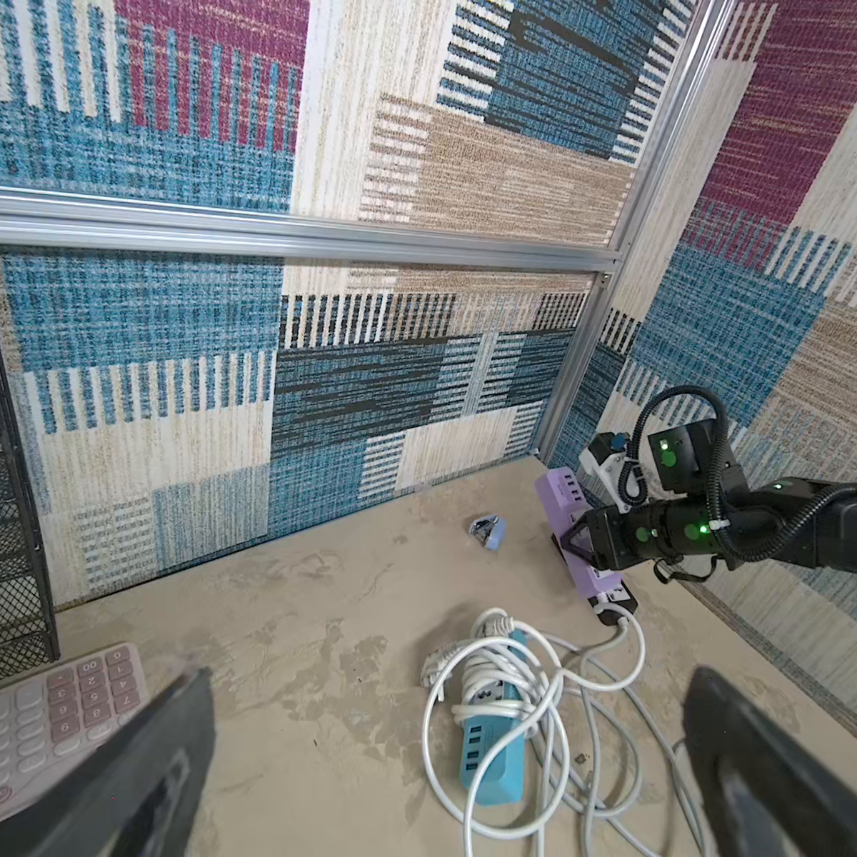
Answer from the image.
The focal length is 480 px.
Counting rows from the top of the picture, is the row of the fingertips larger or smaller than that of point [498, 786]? The row number is smaller for the fingertips.
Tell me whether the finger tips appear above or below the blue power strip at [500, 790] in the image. The finger tips appear above the blue power strip at [500, 790] in the image.
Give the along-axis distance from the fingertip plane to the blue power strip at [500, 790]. About 18.4cm.
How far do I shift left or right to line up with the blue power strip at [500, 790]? For the blue power strip at [500, 790]: 4.4cm right.
